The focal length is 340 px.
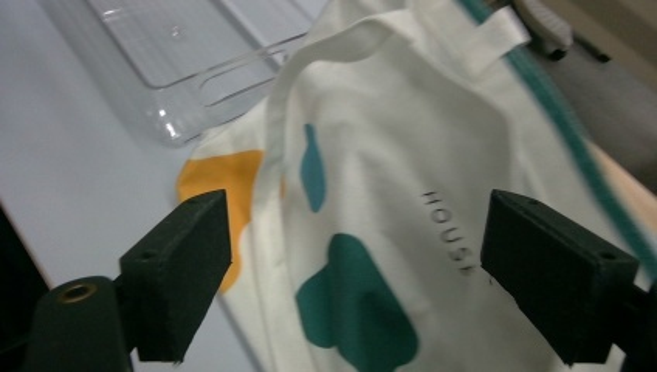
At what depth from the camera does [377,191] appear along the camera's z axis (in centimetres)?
20.7

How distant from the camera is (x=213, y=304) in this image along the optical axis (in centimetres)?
24.3

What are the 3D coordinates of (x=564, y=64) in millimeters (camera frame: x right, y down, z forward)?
(1169, -598, 1648)

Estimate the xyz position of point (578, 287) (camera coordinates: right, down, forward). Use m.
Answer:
(0.051, 0.021, 0.068)

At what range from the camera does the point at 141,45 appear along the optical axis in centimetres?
33.4

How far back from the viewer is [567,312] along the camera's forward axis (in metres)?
0.071

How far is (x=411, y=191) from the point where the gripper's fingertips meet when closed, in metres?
0.096

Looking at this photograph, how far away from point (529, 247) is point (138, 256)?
86 millimetres

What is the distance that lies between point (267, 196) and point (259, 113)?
6.9 cm

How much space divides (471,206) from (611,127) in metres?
1.797

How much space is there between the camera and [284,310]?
238 mm

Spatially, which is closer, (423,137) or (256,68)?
(423,137)

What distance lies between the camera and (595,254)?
6.5 centimetres

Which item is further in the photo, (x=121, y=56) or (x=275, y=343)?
(x=121, y=56)

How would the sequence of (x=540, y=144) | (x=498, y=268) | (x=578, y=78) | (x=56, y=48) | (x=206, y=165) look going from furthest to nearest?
1. (x=578, y=78)
2. (x=56, y=48)
3. (x=206, y=165)
4. (x=540, y=144)
5. (x=498, y=268)

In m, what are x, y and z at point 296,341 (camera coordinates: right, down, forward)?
(-0.021, 0.107, 0.231)

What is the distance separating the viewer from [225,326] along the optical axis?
239 millimetres

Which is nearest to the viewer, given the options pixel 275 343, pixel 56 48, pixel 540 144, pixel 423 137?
pixel 540 144

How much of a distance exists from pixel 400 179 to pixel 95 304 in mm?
169

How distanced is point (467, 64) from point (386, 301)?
14.8 cm

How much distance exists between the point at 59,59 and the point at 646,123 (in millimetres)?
2175

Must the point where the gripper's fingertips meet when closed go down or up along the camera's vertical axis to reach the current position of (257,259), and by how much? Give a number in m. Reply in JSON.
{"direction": "down", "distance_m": 0.047}

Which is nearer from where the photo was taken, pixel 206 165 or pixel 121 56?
pixel 206 165

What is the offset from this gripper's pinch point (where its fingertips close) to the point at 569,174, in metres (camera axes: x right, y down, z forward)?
(0.108, -0.012, 0.049)

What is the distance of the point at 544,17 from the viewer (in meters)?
1.609

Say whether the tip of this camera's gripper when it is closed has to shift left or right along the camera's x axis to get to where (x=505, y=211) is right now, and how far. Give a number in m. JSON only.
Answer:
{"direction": "right", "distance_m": 0.038}

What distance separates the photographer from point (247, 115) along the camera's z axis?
27.2cm
